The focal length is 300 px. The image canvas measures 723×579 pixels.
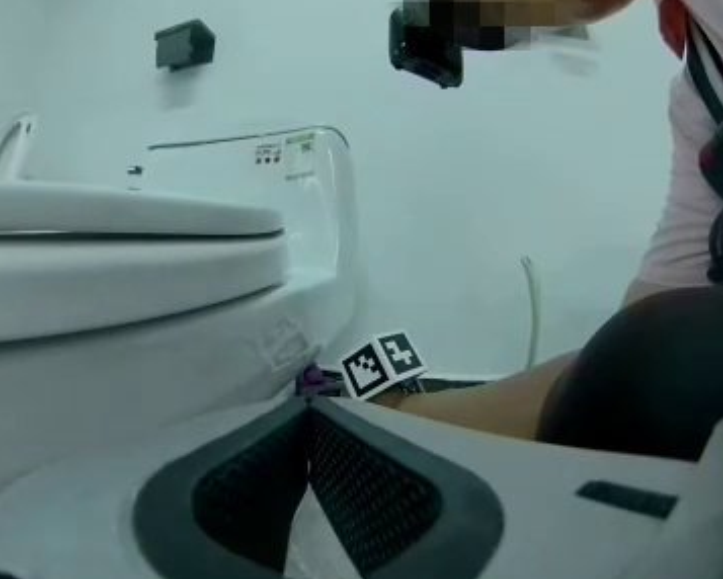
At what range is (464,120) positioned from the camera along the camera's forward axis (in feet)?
2.30

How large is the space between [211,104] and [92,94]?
0.64m

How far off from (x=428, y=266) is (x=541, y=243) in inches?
11.71

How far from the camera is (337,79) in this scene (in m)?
0.71

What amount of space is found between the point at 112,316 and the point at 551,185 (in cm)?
89.2

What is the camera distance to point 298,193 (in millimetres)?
428

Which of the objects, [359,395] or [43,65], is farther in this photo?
[43,65]

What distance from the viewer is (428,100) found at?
700 mm

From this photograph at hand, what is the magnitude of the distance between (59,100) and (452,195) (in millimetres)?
1639

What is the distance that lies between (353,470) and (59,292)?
4.12 inches

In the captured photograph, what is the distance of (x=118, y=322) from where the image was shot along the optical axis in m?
0.09

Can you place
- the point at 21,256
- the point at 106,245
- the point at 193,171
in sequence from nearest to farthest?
the point at 21,256
the point at 106,245
the point at 193,171

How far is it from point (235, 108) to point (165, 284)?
0.86m

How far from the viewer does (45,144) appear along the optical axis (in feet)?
2.66

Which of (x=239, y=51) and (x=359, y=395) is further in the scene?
(x=239, y=51)

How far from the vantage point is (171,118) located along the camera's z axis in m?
0.76

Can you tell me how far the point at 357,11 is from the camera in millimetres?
667

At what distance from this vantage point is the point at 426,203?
74.3 cm

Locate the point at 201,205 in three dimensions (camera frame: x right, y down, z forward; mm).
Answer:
(-78, -40, 132)

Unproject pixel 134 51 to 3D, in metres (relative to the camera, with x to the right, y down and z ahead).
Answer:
(-0.815, -0.877, 0.726)

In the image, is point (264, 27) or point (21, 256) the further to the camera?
point (264, 27)

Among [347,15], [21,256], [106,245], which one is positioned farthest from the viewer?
[347,15]

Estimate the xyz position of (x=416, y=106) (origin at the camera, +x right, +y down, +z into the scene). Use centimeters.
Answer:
(15.5, -46.3, 70.5)
